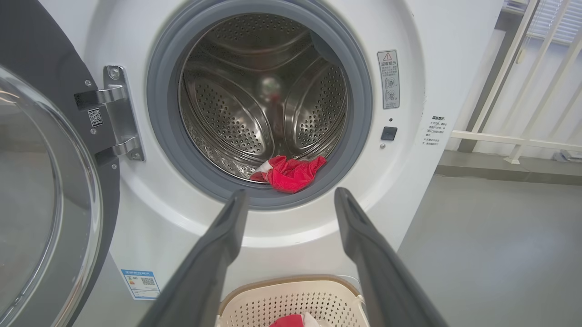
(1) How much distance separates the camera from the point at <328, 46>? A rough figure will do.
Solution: Roughly 0.32m
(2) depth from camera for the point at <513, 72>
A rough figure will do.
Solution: Roughly 1.25m
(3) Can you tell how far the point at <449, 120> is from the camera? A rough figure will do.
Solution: Roughly 0.34m
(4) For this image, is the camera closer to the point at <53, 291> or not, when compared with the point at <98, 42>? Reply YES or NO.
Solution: YES
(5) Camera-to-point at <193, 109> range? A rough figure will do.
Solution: Roughly 0.69m
